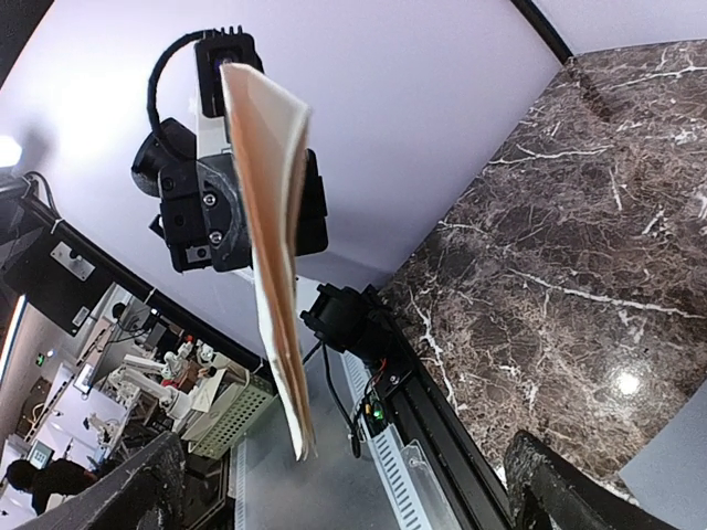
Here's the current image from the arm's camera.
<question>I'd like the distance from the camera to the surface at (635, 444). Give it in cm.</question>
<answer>22.3 cm.</answer>
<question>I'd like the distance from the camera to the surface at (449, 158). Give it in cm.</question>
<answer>73.9 cm.</answer>
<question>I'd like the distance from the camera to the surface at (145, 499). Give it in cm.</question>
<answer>6.9 cm.</answer>
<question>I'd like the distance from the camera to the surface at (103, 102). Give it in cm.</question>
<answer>57.9 cm.</answer>
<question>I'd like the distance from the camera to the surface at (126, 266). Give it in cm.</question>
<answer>68.9 cm.</answer>
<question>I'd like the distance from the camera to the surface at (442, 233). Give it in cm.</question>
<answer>69.2 cm.</answer>
